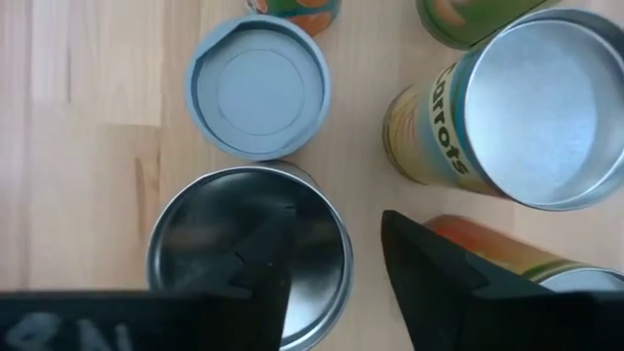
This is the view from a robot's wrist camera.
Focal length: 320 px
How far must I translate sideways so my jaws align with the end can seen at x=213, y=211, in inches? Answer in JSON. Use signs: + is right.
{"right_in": -1.7}

